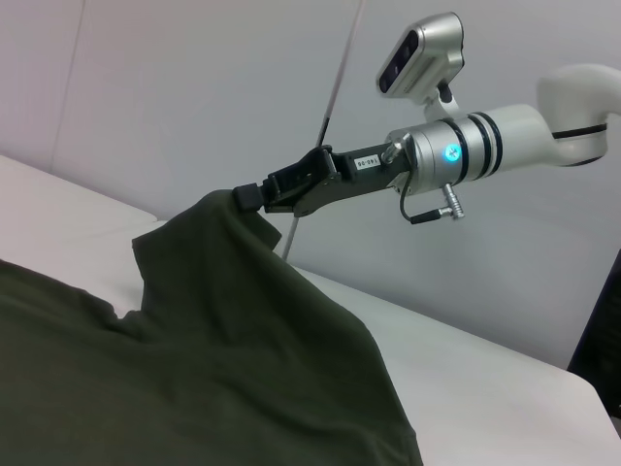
Query: How far from the spot at column 455, row 368 is the navy green shirt at pixel column 222, row 329? [cm] Digits only.
Result: 26.9
Query: i need the depth for the navy green shirt at pixel column 222, row 329
[cm] Digits only.
Result: 49.3
Query: Depth to the spot at column 225, row 365, please. [cm] Digits only.
Result: 44.8
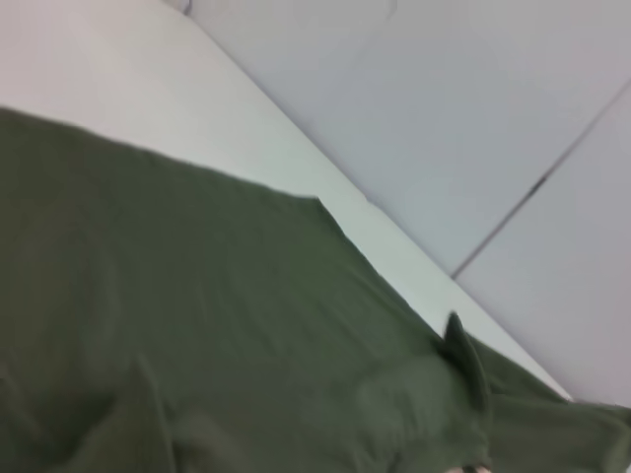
Query: How far from the spot at column 625, row 61 is the spot at column 249, row 117? [cm] Digits only.
Result: 53.9
Query: i need the depth for the spot at column 411, row 286
[cm] Digits only.
Result: 75.0
Query: Depth to the spot at column 123, row 191, please. [cm] Digits only.
Result: 43.2
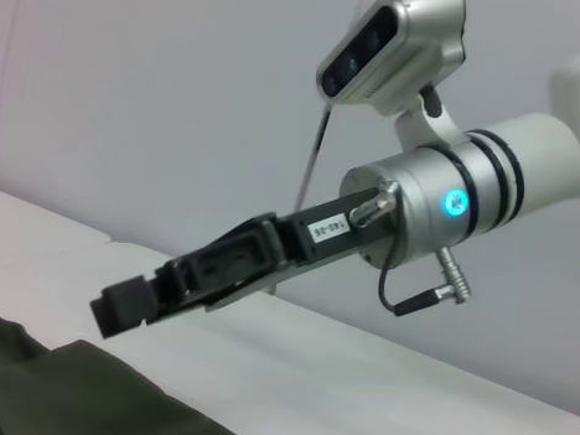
Query: How far from the pale padded wall at pixel column 129, row 65 is the spot at column 35, row 425? [cm] Digits only.
Result: 53.4
Query: i need the depth for the pale padded wall at pixel column 129, row 65
[cm] Digits only.
Result: 85.4
Query: Depth to the spot at column 309, row 249, please. [cm] Digits only.
Result: 39.0
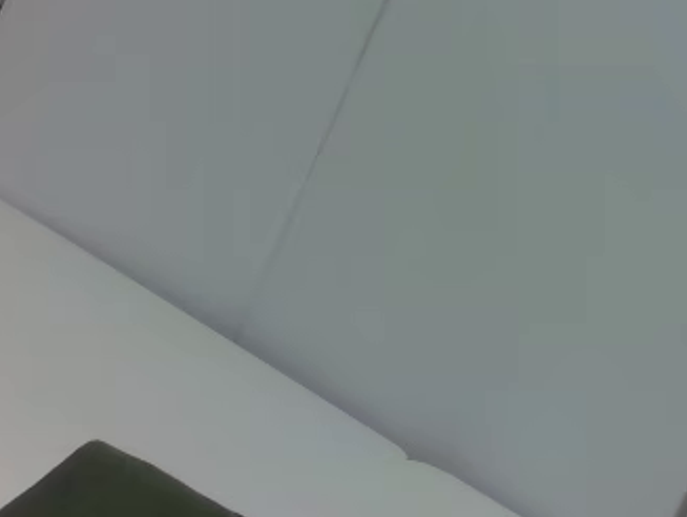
Query: How far from the spot at column 540, row 183 is the pale panelled wall at pixel column 448, row 36? [cm] Digits only.
Result: 14.5
Query: i need the depth for the spot at column 534, row 15
[cm] Digits only.
Result: 95.9
Query: Depth to the pale panelled wall at pixel column 448, row 36, please. [cm] Digits only.
Result: 99.6
